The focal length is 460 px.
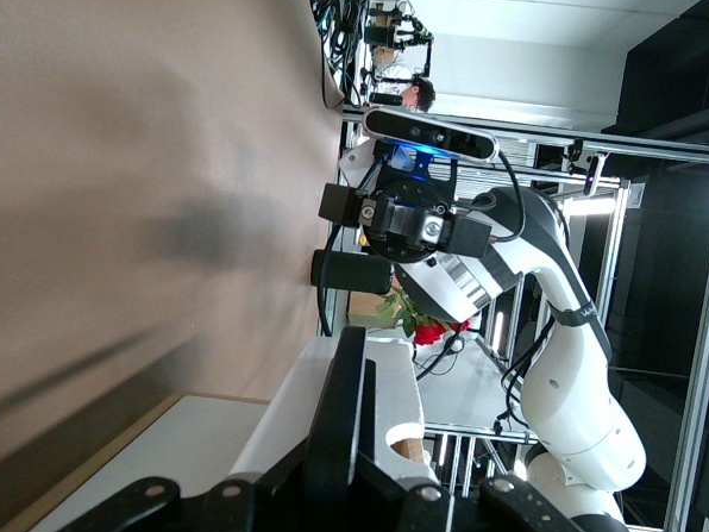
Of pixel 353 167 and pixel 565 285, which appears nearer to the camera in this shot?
pixel 353 167

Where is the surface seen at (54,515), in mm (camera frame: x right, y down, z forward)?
(-152, 127, 229)

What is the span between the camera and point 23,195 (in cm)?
20.9

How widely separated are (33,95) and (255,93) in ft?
1.18

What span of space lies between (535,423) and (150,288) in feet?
1.65

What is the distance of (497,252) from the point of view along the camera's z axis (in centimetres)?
49.7

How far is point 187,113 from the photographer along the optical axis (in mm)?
372

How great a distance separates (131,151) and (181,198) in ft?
0.28

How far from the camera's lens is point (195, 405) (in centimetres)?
37.3

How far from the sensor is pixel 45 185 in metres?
0.22

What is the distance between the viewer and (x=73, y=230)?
245mm

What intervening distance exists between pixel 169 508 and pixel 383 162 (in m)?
0.38

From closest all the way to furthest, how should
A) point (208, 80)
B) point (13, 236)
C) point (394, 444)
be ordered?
1. point (394, 444)
2. point (13, 236)
3. point (208, 80)

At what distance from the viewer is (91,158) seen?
25.5 cm

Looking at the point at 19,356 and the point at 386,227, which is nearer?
the point at 19,356

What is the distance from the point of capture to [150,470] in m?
0.28

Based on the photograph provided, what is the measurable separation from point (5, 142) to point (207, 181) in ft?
0.77

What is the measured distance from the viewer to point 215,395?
0.40 m

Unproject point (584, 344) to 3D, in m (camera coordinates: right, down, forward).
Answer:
(0.287, 0.098, 0.568)

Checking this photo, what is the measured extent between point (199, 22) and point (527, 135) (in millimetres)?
1174

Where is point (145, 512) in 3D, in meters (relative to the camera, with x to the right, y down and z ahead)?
(-0.046, 0.055, 0.100)

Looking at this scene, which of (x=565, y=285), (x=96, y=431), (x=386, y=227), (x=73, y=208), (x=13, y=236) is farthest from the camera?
(x=565, y=285)

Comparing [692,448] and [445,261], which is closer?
[445,261]
